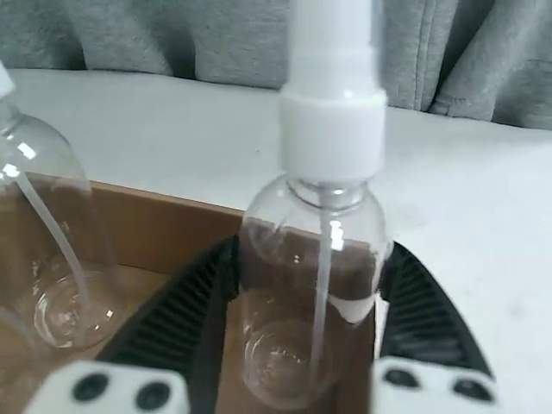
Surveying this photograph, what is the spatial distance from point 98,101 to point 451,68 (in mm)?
274

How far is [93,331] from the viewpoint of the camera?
166 millimetres

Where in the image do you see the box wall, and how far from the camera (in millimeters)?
(147, 228), 168 millimeters

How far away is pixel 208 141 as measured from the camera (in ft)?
0.92

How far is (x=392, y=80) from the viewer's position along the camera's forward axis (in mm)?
294

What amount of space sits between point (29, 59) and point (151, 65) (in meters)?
0.10

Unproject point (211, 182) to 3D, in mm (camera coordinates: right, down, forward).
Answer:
(-46, -16, 249)

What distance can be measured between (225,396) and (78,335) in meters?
0.07

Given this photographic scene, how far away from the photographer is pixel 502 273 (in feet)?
0.66

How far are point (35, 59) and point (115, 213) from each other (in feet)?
0.76

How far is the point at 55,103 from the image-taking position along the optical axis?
30.2 centimetres

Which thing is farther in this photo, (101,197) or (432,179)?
(432,179)

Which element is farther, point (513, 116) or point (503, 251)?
point (513, 116)

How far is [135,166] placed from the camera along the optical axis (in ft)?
0.83

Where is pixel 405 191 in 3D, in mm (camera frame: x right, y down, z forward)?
(77, -10, 245)

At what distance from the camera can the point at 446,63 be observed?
0.30 meters

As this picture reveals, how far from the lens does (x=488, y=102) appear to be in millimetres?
298

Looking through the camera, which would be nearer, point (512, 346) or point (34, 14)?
point (512, 346)
